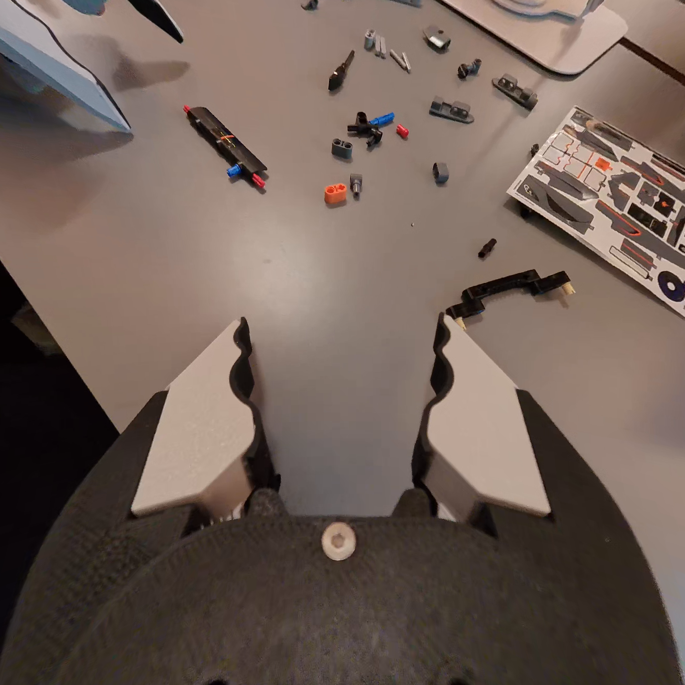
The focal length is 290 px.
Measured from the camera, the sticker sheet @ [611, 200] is 222 mm away.
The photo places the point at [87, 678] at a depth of 36 mm.
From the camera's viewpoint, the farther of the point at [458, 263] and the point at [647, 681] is the point at [458, 263].
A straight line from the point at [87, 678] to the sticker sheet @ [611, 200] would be 340 mm long.
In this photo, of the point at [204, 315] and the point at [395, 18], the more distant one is the point at [395, 18].
